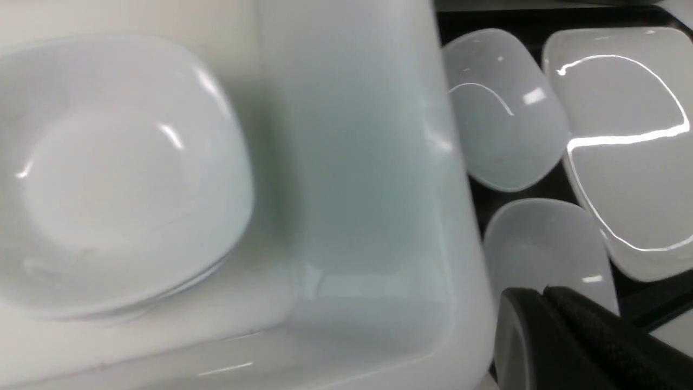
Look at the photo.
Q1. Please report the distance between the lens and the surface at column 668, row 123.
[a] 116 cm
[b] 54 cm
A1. b

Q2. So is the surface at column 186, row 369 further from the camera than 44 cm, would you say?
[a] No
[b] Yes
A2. a

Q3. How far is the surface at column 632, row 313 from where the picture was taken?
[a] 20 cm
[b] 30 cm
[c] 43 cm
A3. c

